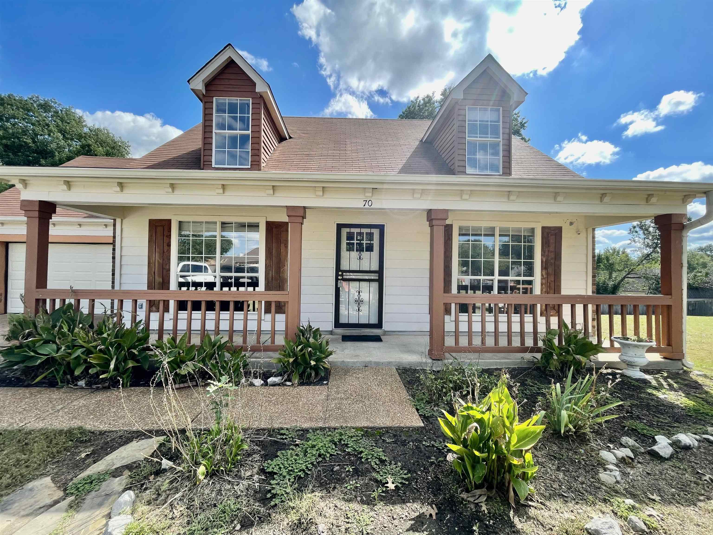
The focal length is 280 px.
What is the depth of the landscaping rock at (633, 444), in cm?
229.9
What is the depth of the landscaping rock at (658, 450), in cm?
220.5
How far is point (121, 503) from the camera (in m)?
1.625
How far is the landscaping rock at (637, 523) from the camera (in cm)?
156.9
